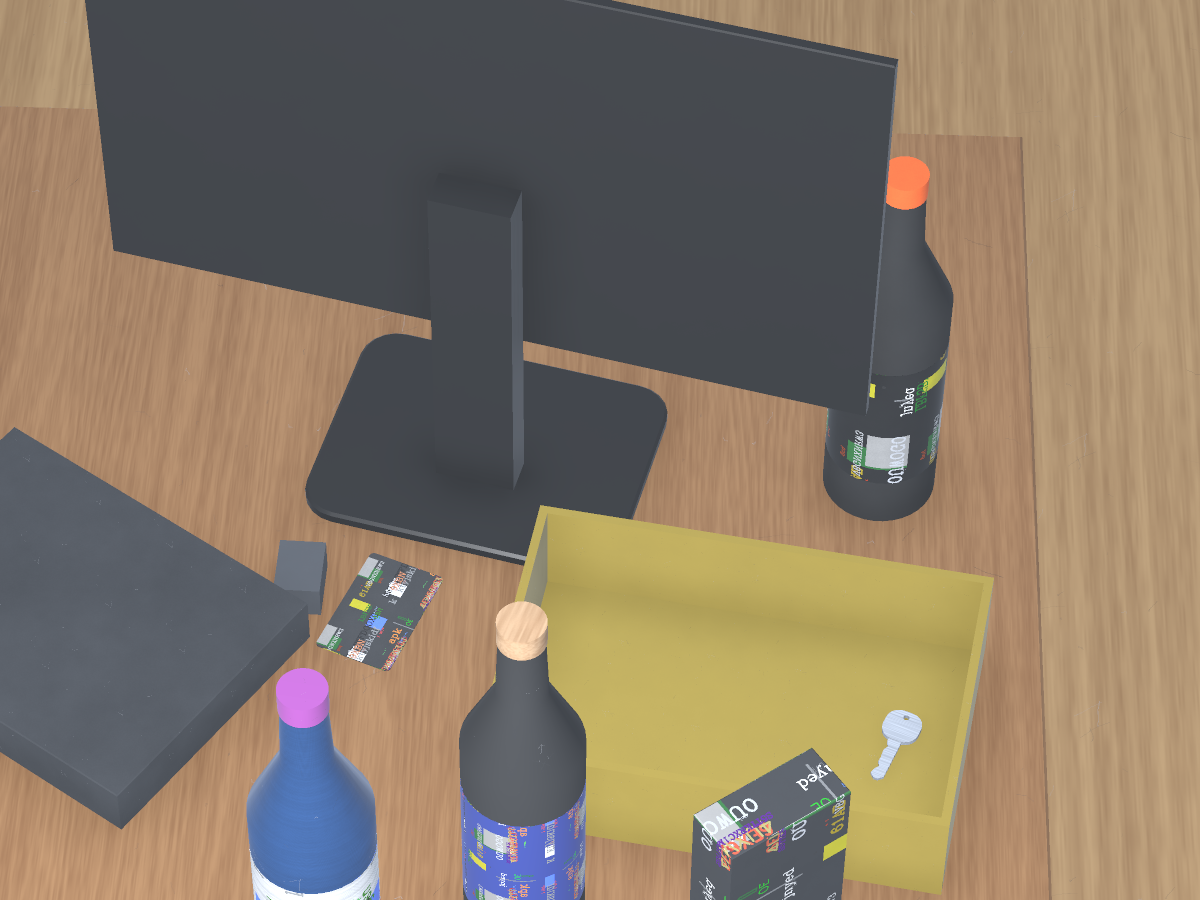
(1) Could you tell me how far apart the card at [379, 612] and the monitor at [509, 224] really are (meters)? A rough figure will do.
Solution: 0.3 metres
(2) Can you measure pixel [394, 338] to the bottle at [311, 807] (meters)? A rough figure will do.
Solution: 0.6 metres
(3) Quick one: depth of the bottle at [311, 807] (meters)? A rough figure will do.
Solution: 2.5 metres
